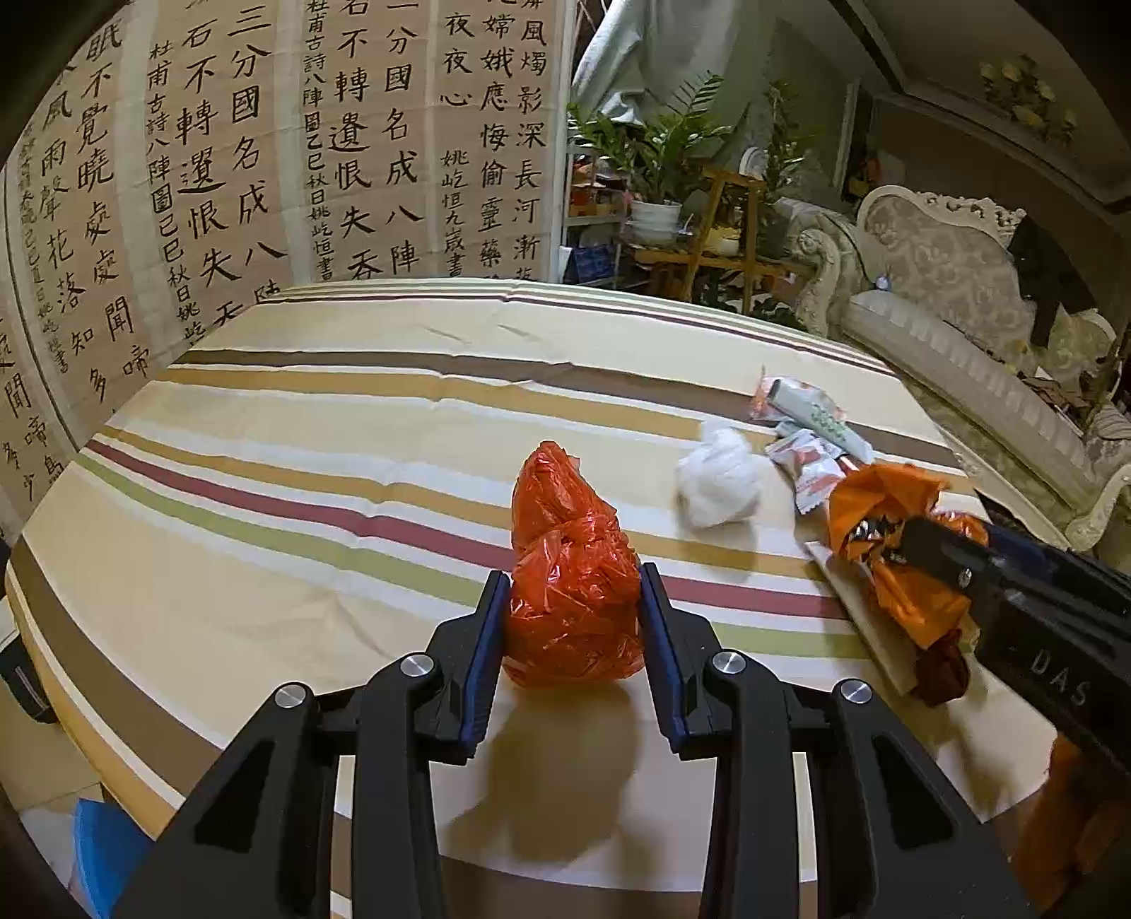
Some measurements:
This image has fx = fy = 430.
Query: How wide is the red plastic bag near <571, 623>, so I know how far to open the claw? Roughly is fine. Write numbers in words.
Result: thirty-three millimetres
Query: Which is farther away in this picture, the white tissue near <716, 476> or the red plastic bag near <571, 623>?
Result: the white tissue
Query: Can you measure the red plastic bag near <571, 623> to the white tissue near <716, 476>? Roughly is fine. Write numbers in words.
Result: one hundred twelve millimetres
